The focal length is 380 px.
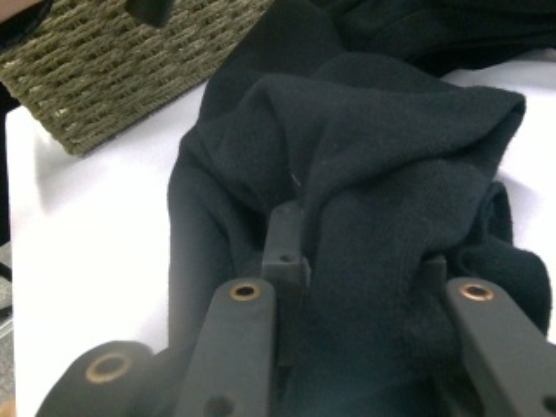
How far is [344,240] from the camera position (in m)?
0.080

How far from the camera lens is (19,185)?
29.8 cm

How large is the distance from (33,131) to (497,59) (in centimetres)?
38.4

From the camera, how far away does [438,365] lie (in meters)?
0.063

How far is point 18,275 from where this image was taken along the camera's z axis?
0.732 ft

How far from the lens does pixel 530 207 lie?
13.7 centimetres

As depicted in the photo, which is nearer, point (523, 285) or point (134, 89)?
point (523, 285)

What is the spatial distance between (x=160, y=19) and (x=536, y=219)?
21.3cm

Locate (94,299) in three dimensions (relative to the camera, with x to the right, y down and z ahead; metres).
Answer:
(-0.089, 0.044, 0.189)

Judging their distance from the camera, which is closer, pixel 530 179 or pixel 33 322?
pixel 530 179

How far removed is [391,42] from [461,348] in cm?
17.9

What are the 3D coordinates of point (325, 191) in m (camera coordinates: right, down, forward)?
(0.011, -0.004, 0.088)

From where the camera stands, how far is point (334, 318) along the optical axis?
0.073m

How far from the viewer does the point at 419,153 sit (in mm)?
86

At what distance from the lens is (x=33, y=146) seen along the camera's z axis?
0.338m

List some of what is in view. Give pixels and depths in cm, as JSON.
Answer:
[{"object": "woven basket", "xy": [127, 70], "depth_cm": 27.8}]

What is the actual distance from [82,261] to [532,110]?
242 millimetres

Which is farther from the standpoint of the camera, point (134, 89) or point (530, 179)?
point (134, 89)
